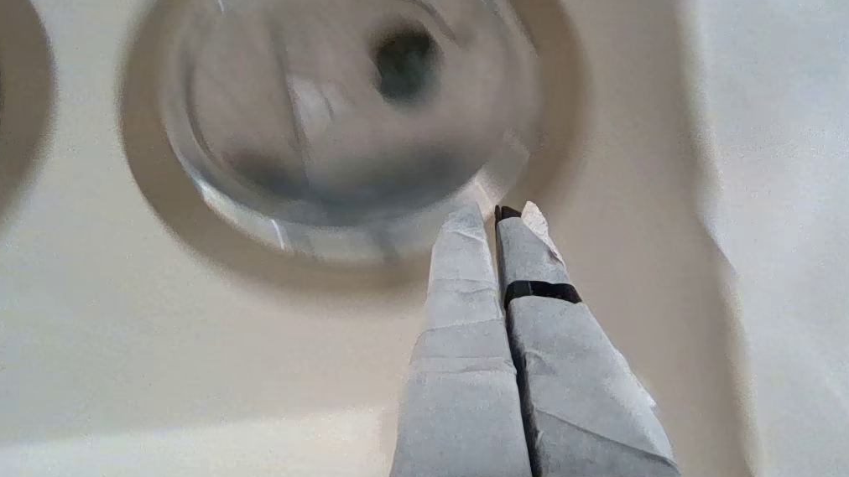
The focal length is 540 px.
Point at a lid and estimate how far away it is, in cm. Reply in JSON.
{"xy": [350, 79], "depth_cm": 36.6}
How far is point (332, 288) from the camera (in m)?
0.331
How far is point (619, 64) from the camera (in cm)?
38.0
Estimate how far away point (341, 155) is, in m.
0.353
